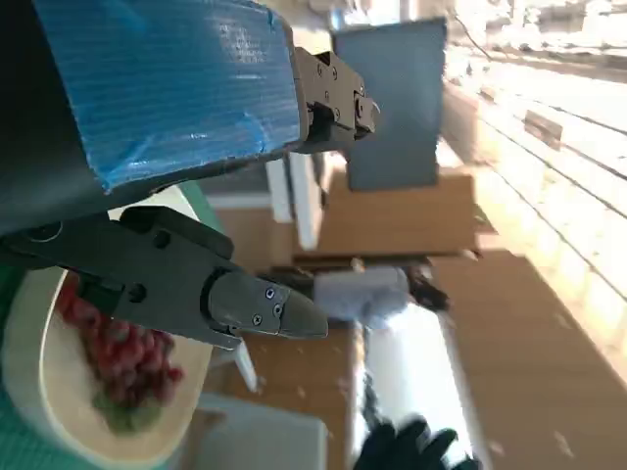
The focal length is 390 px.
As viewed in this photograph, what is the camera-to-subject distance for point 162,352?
1.174 ft

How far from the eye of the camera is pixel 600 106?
3284mm

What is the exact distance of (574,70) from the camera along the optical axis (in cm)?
344.7

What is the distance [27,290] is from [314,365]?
2.273 meters

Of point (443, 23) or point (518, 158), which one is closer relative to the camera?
point (443, 23)

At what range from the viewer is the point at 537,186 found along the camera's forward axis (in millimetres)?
4055

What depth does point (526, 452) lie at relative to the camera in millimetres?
1910

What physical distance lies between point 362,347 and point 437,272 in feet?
3.338

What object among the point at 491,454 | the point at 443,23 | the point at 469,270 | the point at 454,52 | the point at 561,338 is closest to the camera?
the point at 443,23

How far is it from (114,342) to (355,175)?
3.555ft

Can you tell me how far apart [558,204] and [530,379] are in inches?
88.47

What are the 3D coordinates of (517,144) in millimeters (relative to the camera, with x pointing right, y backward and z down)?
(2325, -4315, -1053)

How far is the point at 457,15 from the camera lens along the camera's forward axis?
4038 mm

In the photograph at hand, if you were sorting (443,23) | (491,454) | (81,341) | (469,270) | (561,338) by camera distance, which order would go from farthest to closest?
1. (469,270)
2. (561,338)
3. (491,454)
4. (443,23)
5. (81,341)

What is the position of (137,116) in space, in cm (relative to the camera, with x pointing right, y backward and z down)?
(-2.5, -5.4, -1.7)

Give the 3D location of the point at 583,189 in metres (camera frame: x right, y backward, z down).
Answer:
(2.472, -3.468, -0.438)

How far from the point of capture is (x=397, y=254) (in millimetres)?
2839

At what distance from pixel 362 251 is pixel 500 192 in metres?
2.688

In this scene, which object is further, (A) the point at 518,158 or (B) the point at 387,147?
(A) the point at 518,158

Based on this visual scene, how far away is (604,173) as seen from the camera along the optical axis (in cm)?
323.3

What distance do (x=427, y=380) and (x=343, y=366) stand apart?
20.74 inches

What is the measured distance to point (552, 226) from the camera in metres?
3.850

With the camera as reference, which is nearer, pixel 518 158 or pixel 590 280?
pixel 590 280
